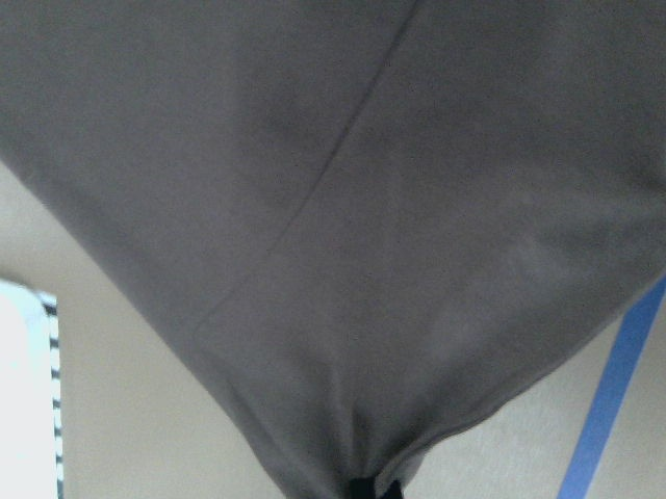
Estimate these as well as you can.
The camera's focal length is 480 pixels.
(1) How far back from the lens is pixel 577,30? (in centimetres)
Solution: Depth: 16.8 centimetres.
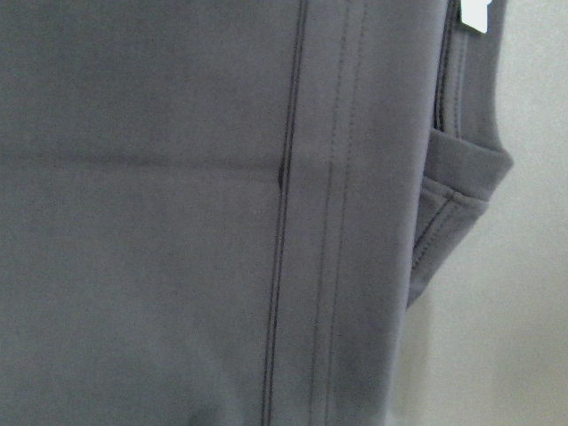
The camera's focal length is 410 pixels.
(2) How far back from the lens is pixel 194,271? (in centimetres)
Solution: Depth: 14.5 centimetres.
